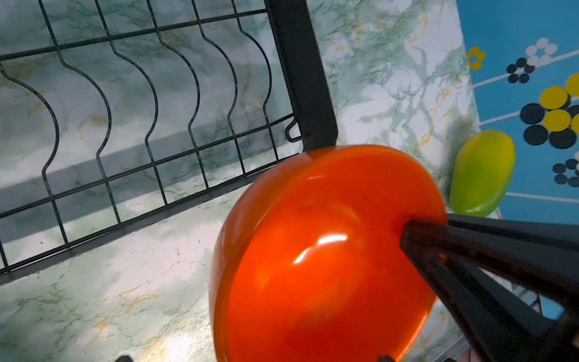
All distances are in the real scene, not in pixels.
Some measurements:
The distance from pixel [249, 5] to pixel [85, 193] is 21.3 centimeters.
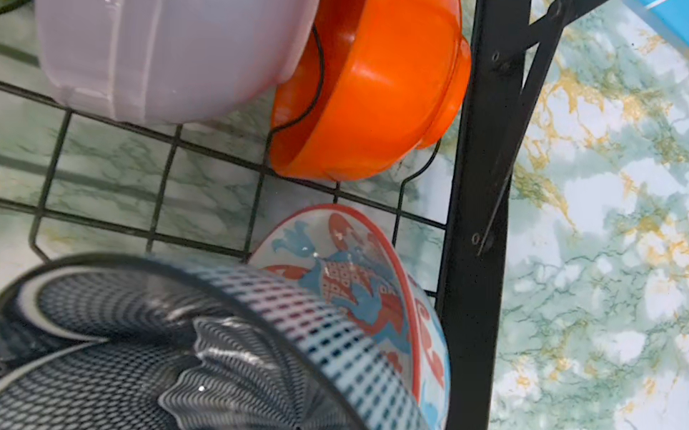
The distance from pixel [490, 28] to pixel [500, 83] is 4.3 centimeters.
